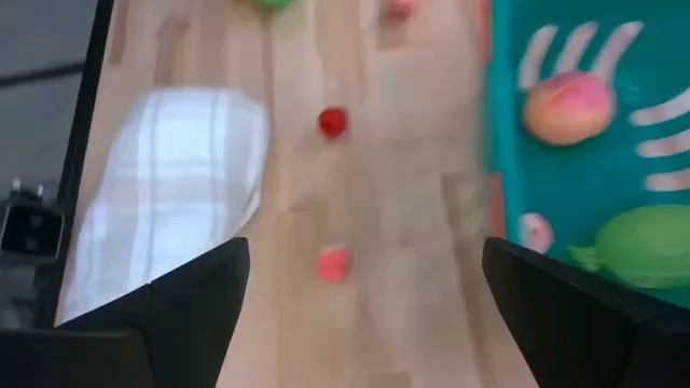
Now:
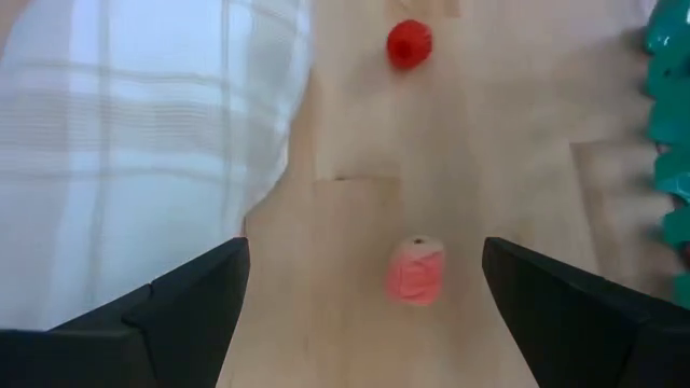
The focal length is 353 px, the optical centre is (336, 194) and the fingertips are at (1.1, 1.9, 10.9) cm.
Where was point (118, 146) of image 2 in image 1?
[159, 201]
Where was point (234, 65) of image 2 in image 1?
[217, 151]
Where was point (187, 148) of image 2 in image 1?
[194, 198]
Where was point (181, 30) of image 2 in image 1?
[192, 137]
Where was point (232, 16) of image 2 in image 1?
[218, 125]
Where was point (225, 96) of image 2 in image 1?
[213, 169]
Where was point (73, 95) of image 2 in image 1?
[139, 177]
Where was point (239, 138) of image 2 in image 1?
[221, 191]
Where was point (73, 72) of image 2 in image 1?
[139, 166]
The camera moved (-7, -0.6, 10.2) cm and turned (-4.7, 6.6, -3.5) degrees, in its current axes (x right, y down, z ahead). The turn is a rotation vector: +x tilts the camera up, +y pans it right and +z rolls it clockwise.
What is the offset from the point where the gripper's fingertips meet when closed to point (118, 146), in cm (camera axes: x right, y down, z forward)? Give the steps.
Same point in image 1: (159, 201)
Lens distortion: small, but there's too little parallax to triangulate reliably
Depth ≈ 12.2 cm
Right of the camera = (x − centre x) × depth / focal length = (118 − 336) × 12.2 / 353 = -7.5 cm
Down from the camera = (y − centre y) × depth / focal length = (146 − 194) × 12.2 / 353 = -1.7 cm
From the fingertips = (right, down, depth) − fingertips = (-7.5, -1.7, 12.2) − (1.1, 1.9, 10.9) = (-8.6, -3.6, 1.3) cm
Between the fingers? no
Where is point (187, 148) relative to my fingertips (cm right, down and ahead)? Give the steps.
Same point in image 1: (194, 198)
Lens distortion: small
With the camera's turn undone = (194, 198) rotated by (4.7, -6.6, 3.5) degrees = (145, 158)
Shift in x = 145 − 187 = -42 px
Pixels from centre = 145 − 336 = -191 px
Depth = (focal length × move right − pixels from centre × move ahead) / shift = (353 × (-7) − (-191) × 10.2) / (-42) = (-2471 − (-1948.2)) / (-42) = -522.8 / (-42) = 12.4 cm
Right of the camera = (x − centre x) × depth / focal length = (187 − 336) × 12.4 / 353 = -5.2 cm
Down from the camera = (y − centre y) × depth / focal length = (148 − 194) × 12.4 / 353 = -1.6 cm
From the fingertips = (right, down, depth) − fingertips = (-5.2, -1.6, 12.4) − (1.1, 1.9, 10.9) = (-6.3, -3.5, 1.5) cm
Between the fingers? no
